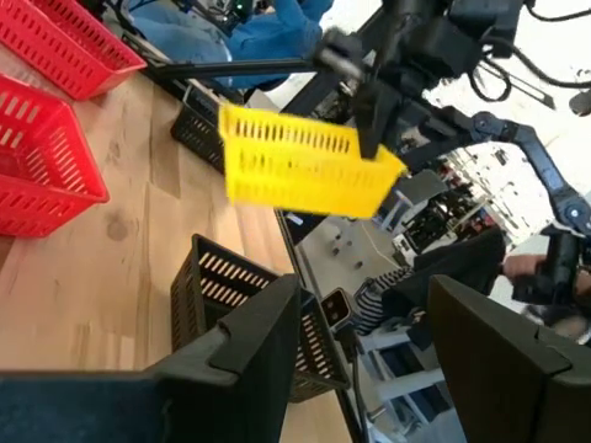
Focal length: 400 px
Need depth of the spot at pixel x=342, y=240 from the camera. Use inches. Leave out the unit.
144.0
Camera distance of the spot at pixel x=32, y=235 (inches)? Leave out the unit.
11.4
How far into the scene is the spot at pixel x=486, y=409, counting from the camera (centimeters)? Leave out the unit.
7.2
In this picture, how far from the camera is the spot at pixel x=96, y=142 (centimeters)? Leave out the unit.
43.9
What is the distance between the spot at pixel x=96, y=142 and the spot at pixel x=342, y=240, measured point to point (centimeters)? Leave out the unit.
329.3
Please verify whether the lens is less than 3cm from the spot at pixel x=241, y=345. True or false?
False
